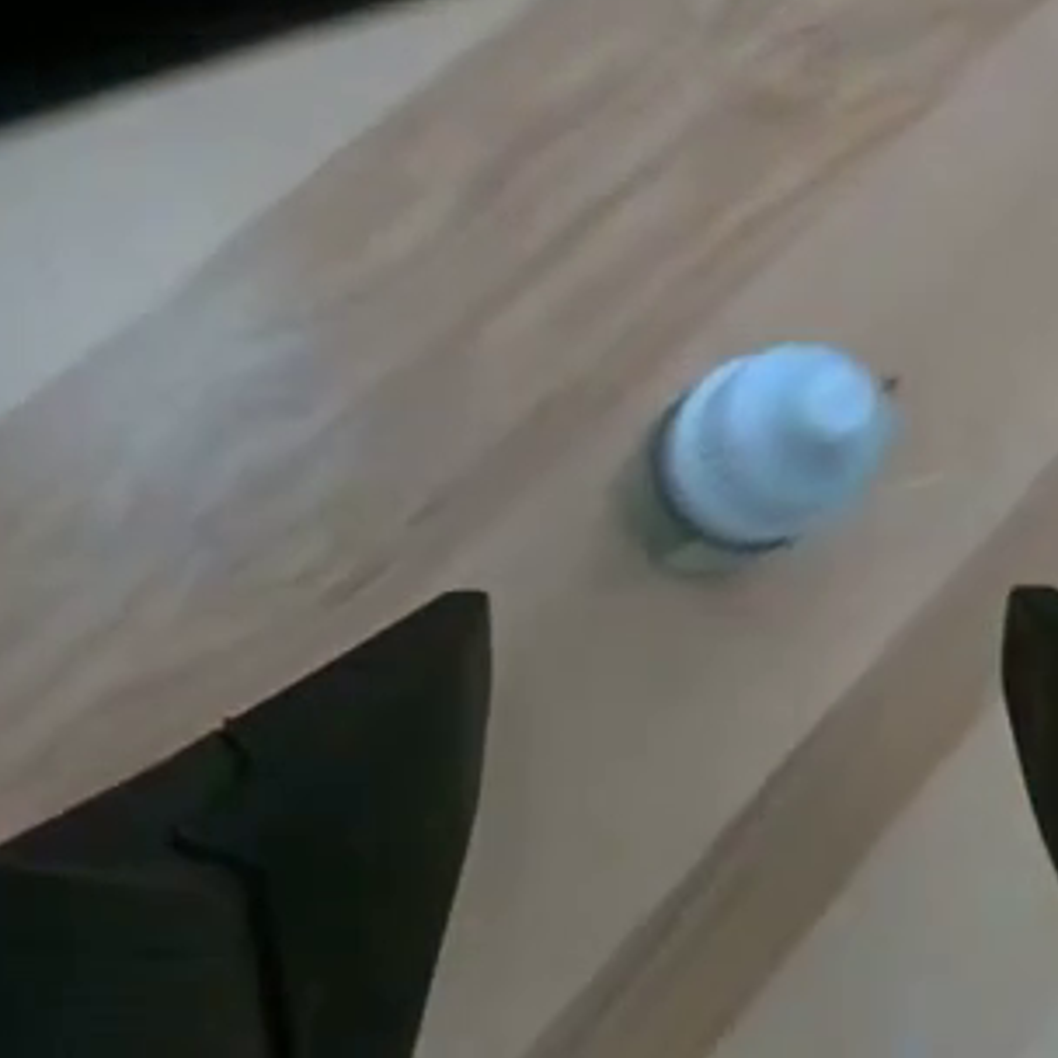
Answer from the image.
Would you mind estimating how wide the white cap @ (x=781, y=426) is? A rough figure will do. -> 16 millimetres wide.
